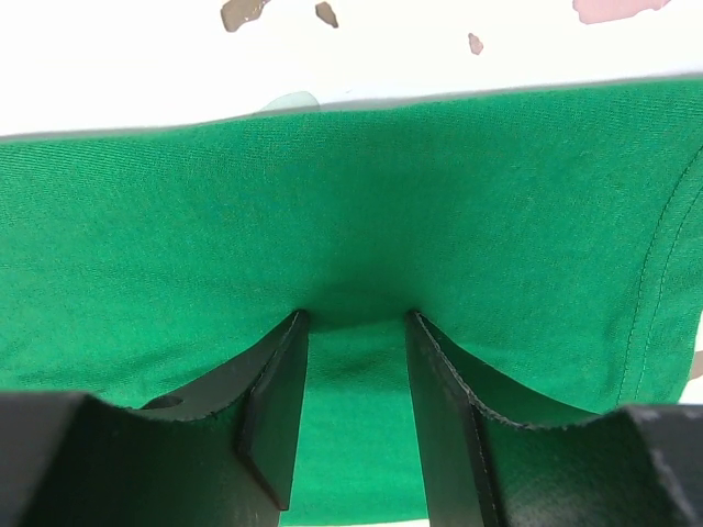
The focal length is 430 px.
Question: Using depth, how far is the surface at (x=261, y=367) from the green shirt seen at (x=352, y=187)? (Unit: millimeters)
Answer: around 54 mm

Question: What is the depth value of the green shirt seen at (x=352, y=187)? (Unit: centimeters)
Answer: around 11.9 cm

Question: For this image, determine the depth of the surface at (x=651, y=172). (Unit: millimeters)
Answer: around 116 mm

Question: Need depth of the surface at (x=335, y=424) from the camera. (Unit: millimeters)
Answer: around 181 mm

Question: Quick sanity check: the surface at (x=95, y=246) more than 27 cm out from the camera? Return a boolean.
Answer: false

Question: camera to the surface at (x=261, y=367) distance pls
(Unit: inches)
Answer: around 3.8 in

